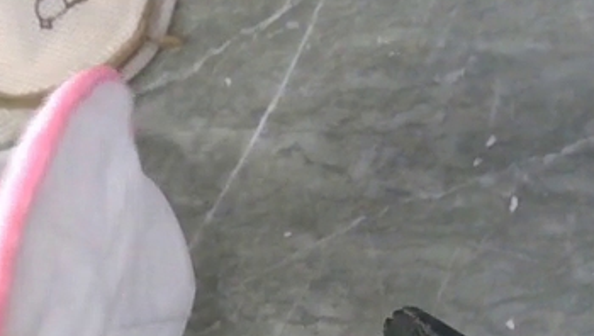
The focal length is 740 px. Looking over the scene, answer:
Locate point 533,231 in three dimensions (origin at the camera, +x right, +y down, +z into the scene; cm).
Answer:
(13.0, 3.6, 42.5)

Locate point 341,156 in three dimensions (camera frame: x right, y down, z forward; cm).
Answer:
(2.5, -0.6, 45.4)

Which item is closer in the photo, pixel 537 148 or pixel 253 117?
pixel 537 148

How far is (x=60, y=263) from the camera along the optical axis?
18.4 centimetres

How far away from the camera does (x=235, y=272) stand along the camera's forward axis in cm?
44.3

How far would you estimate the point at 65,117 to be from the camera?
0.183m

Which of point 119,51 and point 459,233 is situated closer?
point 459,233

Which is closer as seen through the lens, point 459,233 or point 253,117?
point 459,233

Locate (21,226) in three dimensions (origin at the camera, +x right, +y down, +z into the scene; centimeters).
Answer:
(-6.4, 1.3, 16.5)

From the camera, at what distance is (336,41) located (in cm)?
47.6

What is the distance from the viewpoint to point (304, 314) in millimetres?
430

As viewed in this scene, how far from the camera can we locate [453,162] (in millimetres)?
443

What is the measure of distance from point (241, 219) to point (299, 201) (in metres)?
0.037

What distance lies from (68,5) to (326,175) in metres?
0.206

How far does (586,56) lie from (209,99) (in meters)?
0.224

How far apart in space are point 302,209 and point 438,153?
0.085 metres

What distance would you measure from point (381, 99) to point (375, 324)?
136mm

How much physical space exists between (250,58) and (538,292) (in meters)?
0.223

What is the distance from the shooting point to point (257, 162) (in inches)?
18.14

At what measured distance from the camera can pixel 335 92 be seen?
1.528 feet

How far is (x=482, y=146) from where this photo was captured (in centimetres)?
44.3
